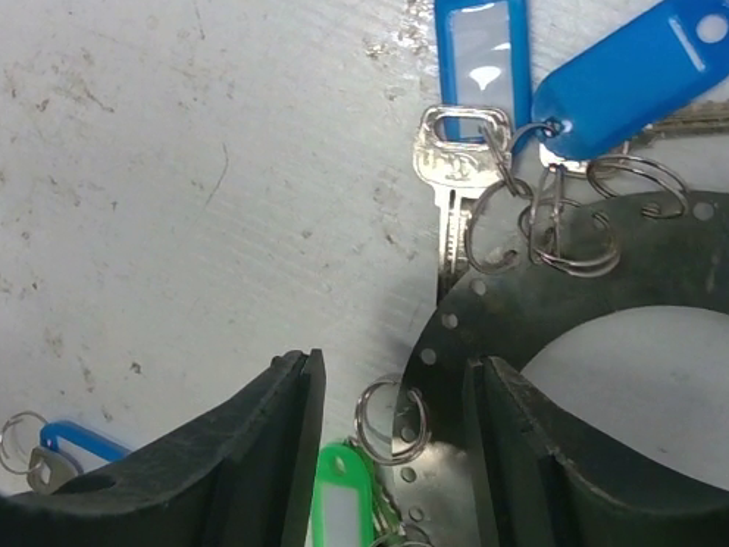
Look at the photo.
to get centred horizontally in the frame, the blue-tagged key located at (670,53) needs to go left.
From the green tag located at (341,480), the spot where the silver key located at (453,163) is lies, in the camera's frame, 1 inch right, 3 inches up and 1 inch back.
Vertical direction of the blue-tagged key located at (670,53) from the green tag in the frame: up
